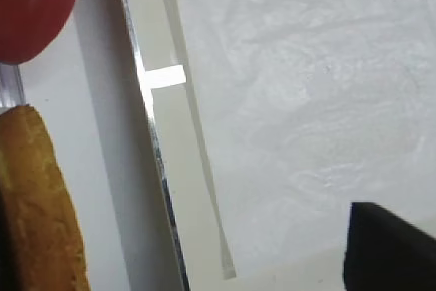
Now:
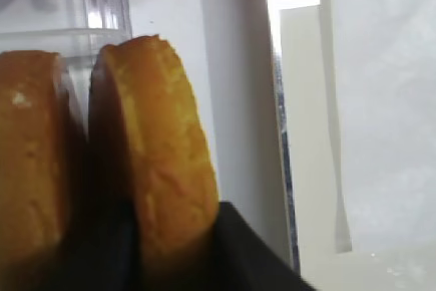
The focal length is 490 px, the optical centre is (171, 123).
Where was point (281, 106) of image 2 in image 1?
[159, 158]
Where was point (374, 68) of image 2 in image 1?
[232, 122]
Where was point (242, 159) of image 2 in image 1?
[134, 207]
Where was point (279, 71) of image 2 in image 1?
[154, 130]
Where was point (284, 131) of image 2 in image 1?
[164, 178]
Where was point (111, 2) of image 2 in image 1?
[9, 87]
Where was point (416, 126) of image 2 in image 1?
[272, 165]
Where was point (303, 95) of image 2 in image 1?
[179, 148]
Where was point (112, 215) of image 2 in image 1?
on the gripper
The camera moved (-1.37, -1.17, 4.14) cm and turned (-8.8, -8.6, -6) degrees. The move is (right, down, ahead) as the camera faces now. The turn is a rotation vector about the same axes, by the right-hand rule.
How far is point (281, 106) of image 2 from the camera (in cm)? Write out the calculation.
Same point in image 1: (159, 158)
Lens distortion: small
With the camera's turn undone = (159, 158) rotated by (8.8, 8.6, 6) degrees = (233, 85)
Disparity in x = 233 - 281 = -48 px
Pixels from centre = 233 - 171 = 62 px
Depth = (focal length * move right - pixels from centre * move ahead) / disparity = (490 * (-1.37) - 62 * 4.14) / (-48) = (-671.3 - 256.68) / (-48) = -927.98 / (-48) = 19.3 cm
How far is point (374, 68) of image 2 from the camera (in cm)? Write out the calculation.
Same point in image 1: (232, 122)
Lens distortion: small
With the camera's turn undone = (232, 122) rotated by (8.8, 8.6, 6) degrees = (314, 56)
Disparity in x = 314 - 374 = -60 px
Pixels from centre = 314 - 171 = 143 px
Depth = (focal length * move right - pixels from centre * move ahead) / disparity = (490 * (-1.37) - 143 * 4.14) / (-60) = (-671.3 - 592.02) / (-60) = -1263.32 / (-60) = 21.1 cm
